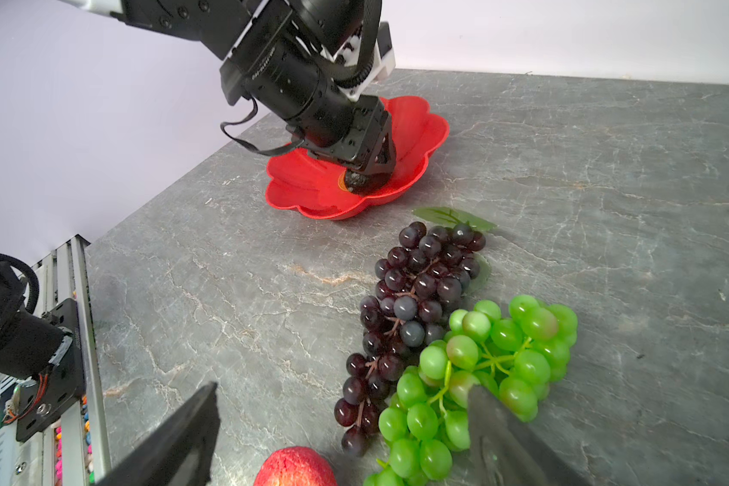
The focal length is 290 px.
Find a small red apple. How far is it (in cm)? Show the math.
Location: (295, 476)
Edges: (257, 475), (333, 475)
Size in pixels = 333 − 257 = 76 px
Actual size ≈ 4.8 cm
Depth = focal length × actual size / size in pixels = 290 × 4.8 / 76 = 18.3 cm
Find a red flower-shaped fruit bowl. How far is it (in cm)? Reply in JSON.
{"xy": [304, 188], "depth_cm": 42.9}
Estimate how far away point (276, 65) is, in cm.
21.9
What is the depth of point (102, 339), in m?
0.384
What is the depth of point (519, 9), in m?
0.442
